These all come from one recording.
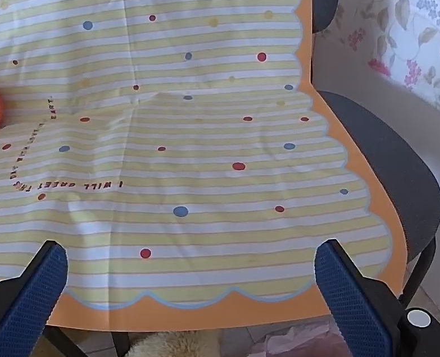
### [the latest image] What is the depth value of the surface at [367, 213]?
13.5 inches

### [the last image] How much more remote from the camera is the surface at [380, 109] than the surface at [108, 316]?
19.5 inches

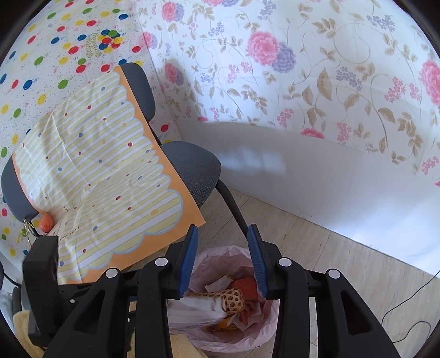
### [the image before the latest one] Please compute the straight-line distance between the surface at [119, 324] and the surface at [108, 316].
0.5 inches

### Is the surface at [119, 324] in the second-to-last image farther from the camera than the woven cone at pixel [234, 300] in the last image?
no

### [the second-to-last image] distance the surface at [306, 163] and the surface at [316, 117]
4.3 inches

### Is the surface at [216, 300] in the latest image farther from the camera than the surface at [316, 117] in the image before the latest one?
no

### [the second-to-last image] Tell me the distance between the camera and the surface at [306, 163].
16.1 inches

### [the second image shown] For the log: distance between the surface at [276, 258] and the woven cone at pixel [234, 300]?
14.0 inches

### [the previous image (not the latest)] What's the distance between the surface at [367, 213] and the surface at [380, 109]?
20.8 inches

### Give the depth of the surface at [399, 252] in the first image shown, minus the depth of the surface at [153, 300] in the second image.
10.3 inches

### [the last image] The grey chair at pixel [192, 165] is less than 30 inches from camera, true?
yes

